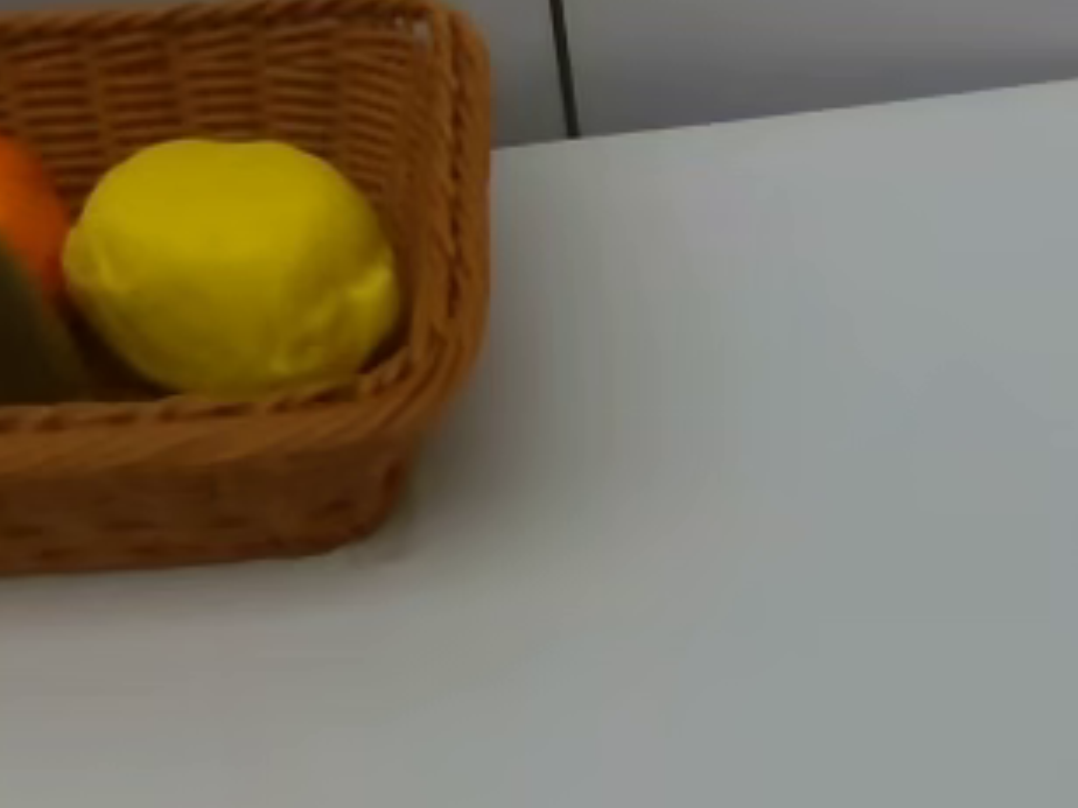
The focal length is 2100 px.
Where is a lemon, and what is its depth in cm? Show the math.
Pixel: (232, 271)
Endpoints: (64, 267), (393, 267)
Apparent span = 393 - 64 = 329 px
True span: about 7.9 cm
Distance = focal length * true span / apparent span = 2100 * 7.9 / 329 = 50.4 cm
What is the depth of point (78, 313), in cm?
53.9
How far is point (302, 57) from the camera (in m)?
0.614
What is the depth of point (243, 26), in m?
0.606
